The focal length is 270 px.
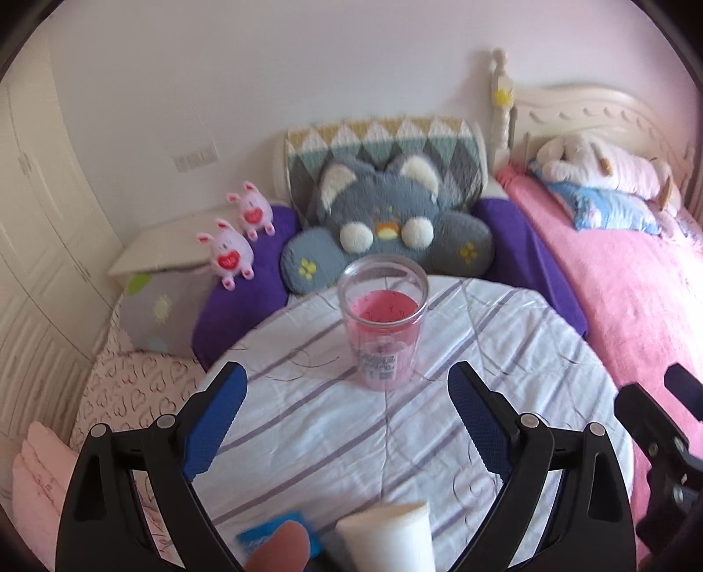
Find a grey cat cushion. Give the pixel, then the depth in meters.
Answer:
[382,233], 0.764 meters

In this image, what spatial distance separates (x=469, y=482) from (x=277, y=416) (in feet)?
0.677

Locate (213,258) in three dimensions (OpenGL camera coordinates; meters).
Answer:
(-0.324, 0.075, -0.610)

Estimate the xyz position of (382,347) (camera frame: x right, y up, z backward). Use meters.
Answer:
(0.029, -0.045, -0.201)

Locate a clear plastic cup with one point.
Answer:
(382, 326)

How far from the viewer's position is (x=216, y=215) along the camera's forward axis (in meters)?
1.184

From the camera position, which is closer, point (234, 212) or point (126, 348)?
point (126, 348)

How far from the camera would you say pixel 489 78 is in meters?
0.670

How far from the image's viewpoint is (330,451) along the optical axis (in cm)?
22.9

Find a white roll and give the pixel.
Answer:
(391, 537)

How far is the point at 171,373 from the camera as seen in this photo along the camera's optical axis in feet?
2.623

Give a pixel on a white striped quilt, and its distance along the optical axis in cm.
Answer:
(505, 352), 26.7 cm

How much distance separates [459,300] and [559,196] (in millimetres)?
762

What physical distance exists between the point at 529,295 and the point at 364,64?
3.029 feet

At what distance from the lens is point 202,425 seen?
6.8cm

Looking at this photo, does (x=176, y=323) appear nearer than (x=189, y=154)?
Yes

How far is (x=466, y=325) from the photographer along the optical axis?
303 mm

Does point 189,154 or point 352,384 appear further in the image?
point 189,154

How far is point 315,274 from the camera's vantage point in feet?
2.563

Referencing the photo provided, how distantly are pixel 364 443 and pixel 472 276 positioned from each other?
2.089 feet

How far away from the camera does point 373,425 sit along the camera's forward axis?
24.3 cm
